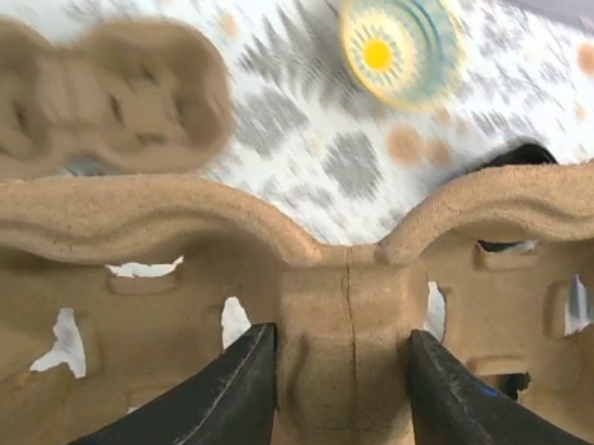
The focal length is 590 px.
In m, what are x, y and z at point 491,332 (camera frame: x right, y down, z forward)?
(0.061, 0.034, 0.176)

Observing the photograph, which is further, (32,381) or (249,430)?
(32,381)

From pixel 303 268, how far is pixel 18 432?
3.51 inches

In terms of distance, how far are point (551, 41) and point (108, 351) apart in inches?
25.34

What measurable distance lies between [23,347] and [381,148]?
440 millimetres

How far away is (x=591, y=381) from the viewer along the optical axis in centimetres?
17.4

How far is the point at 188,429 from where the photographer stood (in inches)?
3.20

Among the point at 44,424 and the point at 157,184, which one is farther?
the point at 44,424

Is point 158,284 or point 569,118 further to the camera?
point 569,118

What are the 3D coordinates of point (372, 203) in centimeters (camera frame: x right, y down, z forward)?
(7.1, -1.7, 54.7)

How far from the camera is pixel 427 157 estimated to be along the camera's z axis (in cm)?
57.6

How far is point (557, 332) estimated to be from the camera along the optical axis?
6.96 inches

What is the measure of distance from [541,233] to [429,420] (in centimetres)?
5.7

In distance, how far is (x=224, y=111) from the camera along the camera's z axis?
441 mm

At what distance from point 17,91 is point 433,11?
0.353 metres

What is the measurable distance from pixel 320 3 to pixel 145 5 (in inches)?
6.12

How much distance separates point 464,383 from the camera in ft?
0.325

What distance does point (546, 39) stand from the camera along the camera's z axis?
657mm

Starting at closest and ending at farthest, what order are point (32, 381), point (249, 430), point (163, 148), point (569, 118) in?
point (249, 430) → point (32, 381) → point (163, 148) → point (569, 118)

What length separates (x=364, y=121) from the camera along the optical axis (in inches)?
21.77

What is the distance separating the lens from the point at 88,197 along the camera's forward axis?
0.130 metres

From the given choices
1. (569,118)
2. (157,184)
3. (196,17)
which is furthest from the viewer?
(569,118)

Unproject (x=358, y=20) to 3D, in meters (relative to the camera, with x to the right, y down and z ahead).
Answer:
(0.057, -0.184, 0.545)
